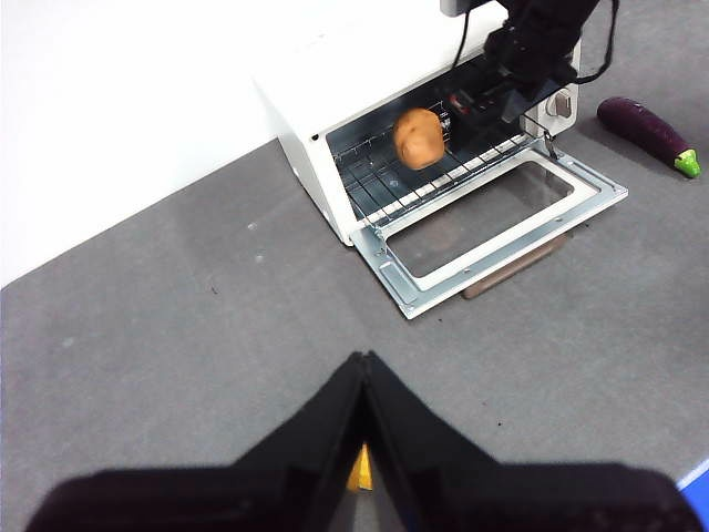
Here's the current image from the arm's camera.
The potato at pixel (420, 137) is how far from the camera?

23.2 inches or so.

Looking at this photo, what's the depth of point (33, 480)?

Roughly 22.7 inches from the viewpoint.

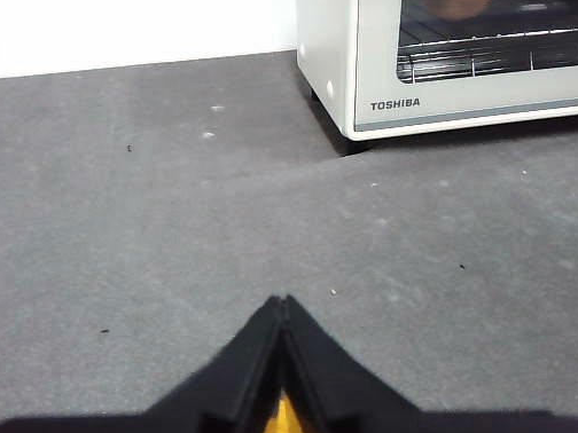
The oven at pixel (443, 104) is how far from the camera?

16.9 inches or so.

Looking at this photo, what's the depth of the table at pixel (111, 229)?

Roughly 14.9 inches from the viewpoint.

